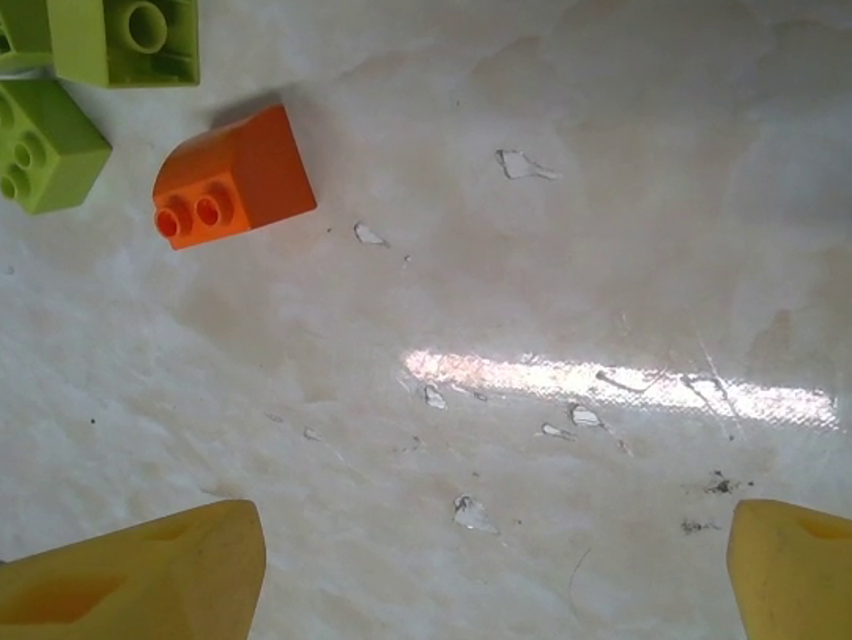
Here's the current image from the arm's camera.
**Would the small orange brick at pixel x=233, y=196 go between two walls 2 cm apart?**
No

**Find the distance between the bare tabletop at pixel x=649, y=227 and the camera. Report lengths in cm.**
15.3

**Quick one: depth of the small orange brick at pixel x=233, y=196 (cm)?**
16.1

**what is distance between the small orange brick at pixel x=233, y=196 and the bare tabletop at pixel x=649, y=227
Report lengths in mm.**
107

